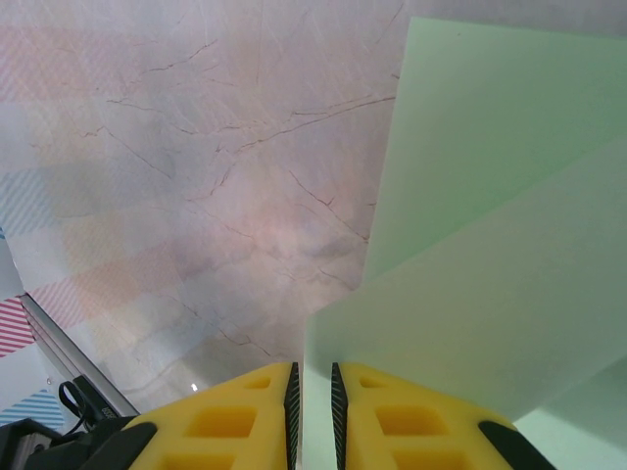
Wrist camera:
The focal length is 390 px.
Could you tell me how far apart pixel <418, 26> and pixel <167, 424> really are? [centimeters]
about 8.8cm
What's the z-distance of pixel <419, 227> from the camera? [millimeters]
about 88mm
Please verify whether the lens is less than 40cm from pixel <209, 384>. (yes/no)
yes
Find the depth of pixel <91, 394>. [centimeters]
about 39.9cm
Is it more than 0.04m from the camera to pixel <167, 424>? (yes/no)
yes
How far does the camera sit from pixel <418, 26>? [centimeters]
about 7.8cm
